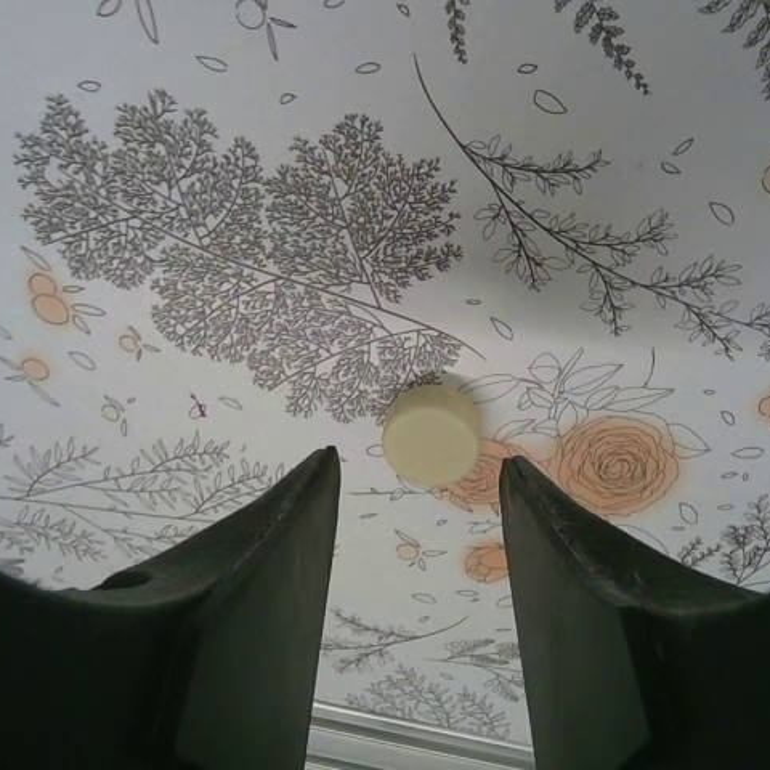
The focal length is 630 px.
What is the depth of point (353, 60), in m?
0.149
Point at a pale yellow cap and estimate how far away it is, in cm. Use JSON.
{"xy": [430, 435], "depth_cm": 18.4}
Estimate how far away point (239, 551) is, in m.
0.086
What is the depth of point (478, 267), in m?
0.171
